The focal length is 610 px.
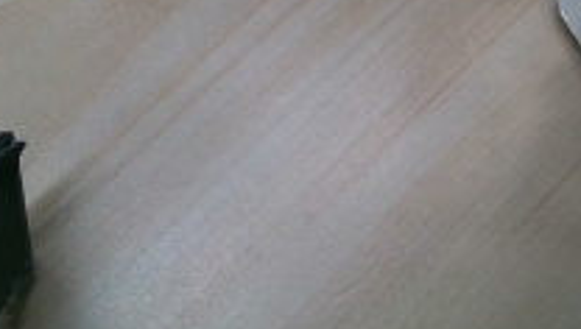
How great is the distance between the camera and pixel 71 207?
0.10 metres

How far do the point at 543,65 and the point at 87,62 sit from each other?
0.09 meters

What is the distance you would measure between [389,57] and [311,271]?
45mm

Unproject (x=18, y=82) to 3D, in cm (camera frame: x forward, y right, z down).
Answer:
(11.1, -5.1, -1.6)

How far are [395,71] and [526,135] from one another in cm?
2.6

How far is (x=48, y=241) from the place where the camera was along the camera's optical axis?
0.10 meters

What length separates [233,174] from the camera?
10.7cm

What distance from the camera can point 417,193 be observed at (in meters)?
0.11

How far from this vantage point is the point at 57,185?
0.342 ft

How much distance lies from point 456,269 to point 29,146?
0.08 m

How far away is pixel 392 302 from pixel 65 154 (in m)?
0.06

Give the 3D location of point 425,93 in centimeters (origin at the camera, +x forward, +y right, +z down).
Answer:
(11.5, 2.5, -1.4)

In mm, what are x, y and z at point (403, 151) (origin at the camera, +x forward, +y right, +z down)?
(110, 20, -2)

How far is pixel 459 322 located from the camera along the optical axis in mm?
100

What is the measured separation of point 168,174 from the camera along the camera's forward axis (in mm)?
106

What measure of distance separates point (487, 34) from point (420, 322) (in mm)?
58

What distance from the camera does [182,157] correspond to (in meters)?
0.11

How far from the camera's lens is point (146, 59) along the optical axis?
0.375 ft
